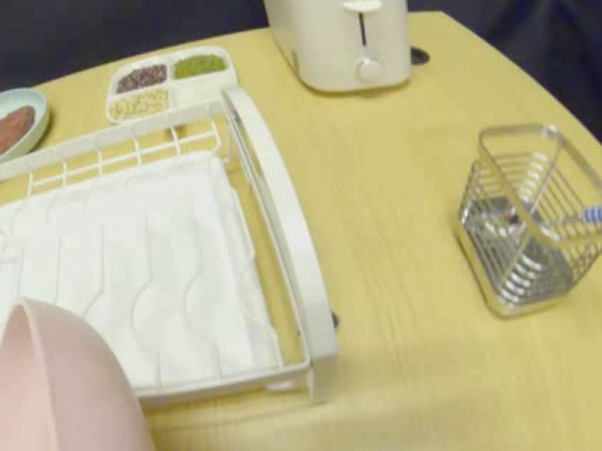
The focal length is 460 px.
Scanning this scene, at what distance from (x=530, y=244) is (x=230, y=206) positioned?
239mm

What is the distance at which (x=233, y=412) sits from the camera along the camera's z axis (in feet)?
0.84

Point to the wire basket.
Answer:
[526,220]

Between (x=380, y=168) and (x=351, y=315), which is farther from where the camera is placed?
(x=380, y=168)

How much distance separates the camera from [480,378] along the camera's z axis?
10.71 inches

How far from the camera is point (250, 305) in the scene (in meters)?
0.31

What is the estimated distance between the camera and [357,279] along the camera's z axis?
0.33 metres

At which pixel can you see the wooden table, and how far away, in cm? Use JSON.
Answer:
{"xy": [469, 430], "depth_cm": 24.5}

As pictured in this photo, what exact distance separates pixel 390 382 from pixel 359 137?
284 millimetres

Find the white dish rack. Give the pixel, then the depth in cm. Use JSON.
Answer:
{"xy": [69, 272], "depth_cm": 33.7}

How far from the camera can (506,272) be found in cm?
28.9

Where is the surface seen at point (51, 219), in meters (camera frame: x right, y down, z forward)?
(-0.228, -0.011, 0.384)

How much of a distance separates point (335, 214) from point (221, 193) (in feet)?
0.33

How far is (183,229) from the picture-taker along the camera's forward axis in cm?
36.7

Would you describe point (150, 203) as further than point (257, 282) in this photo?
Yes

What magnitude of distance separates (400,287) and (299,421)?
129 millimetres

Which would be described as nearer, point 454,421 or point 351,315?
point 454,421

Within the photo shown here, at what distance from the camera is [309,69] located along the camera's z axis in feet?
1.56

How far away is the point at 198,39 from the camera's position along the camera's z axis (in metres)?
0.70

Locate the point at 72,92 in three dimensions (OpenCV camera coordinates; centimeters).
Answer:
(-31.4, -23.6, 59.6)
